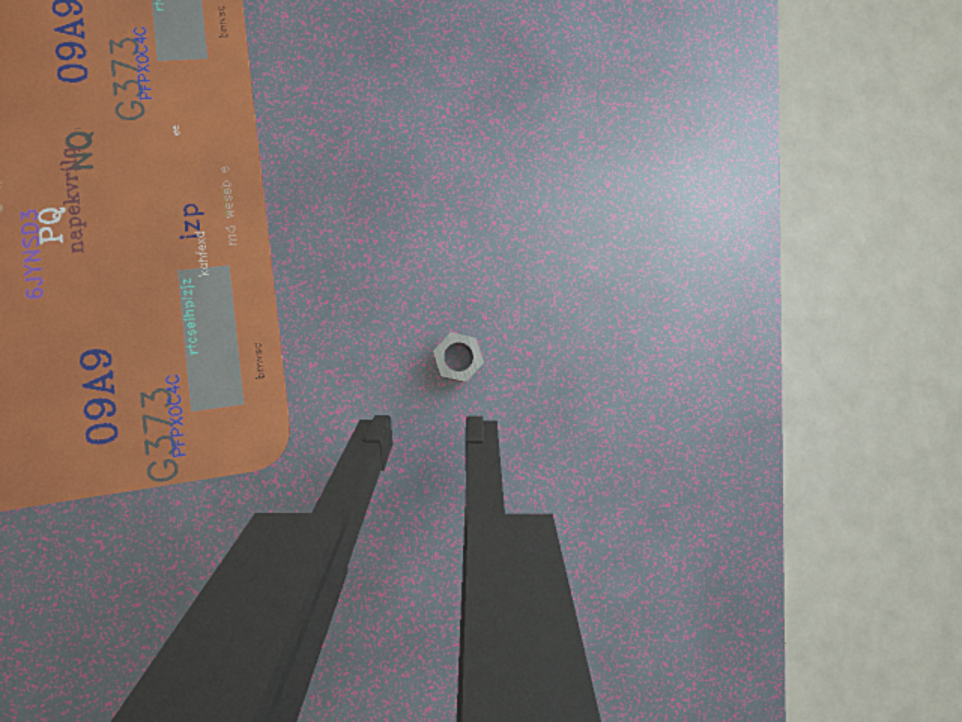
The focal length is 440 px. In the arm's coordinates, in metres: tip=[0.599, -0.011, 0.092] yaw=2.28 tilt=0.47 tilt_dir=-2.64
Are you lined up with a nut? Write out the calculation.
Nut: pixel (462, 342)
Going straight down, the gripper lands at: (429, 425)
Error right in the picture ≈ 0.013 m
Error up in the picture ≈ 0.035 m
Picture right, in the arm's axes = (cos(yaw), sin(yaw)) = (cos(2.28), sin(2.28)) = (-0.651, 0.759)
Picture up, in the arm's axes = (-sin(yaw), cos(yaw)) = (-0.759, -0.651)
Move = error right · picture right + error up · picture up = 0.013 · (-0.651, 0.759) + 0.035 · (-0.759, -0.651) = (-0.035, -0.013) m
Goal = tip + move = (0.599, -0.011) + (-0.035, -0.013) = (0.564, -0.024) m
Distance to move = √((-0.035)² + (-0.013)²) = 0.037 m
Lined up (within 0.02 m)? 0.037 ≥ 0.02, so no
